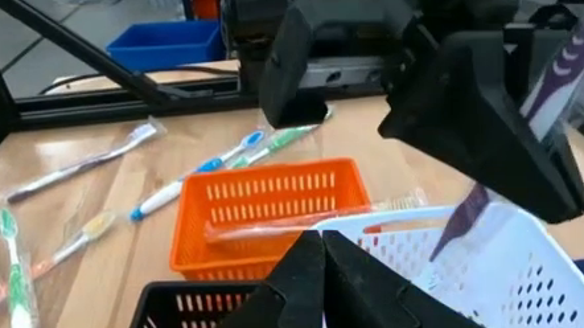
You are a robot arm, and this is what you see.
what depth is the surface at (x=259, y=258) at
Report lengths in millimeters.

Approx. 293 mm.

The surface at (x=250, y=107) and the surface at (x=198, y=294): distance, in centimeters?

Approx. 34.8 cm.

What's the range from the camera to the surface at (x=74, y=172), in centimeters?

Approx. 48.5 cm.

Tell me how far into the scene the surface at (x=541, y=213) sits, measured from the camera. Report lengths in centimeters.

Approx. 16.4 cm.

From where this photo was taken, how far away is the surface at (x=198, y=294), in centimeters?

Approx. 28.4 cm.

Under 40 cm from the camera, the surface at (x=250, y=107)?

No.

